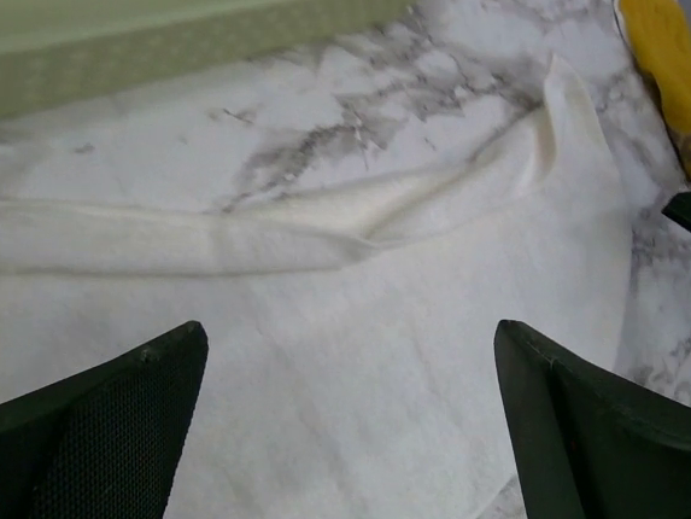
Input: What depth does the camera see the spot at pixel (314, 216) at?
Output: 30.8 cm
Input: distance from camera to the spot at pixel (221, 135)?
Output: 28.3 cm
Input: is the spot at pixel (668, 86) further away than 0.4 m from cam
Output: yes
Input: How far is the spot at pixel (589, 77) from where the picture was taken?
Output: 50.8 cm
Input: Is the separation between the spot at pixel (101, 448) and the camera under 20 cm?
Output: yes
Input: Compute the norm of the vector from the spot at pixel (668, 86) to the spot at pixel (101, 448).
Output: 66.2 cm
